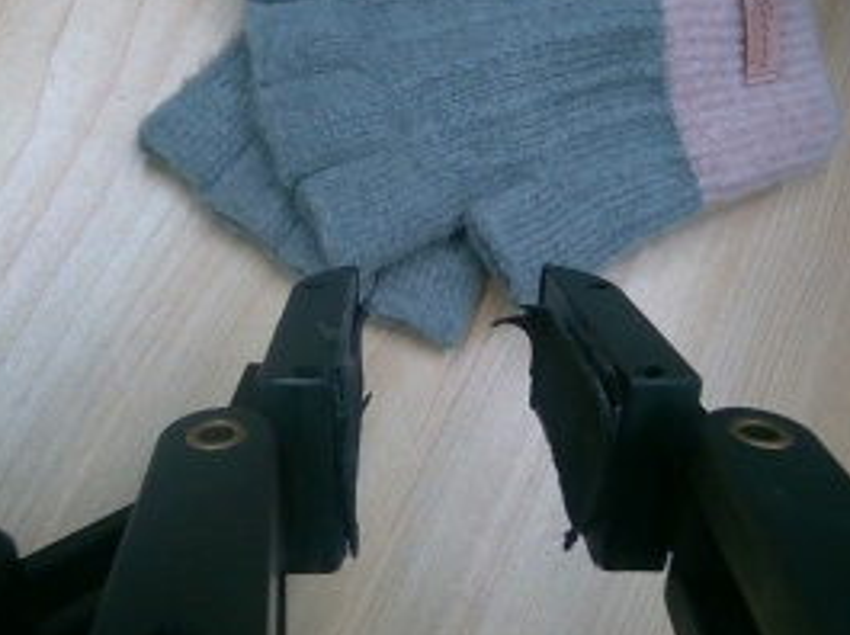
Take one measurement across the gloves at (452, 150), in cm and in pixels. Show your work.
Real size ≈ 18.5 cm
Endpoints: (145, 150), (829, 150)
Apparent size = 829 − 145 = 684 px
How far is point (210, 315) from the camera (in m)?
0.165
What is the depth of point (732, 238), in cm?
19.7
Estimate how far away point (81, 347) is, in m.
0.158
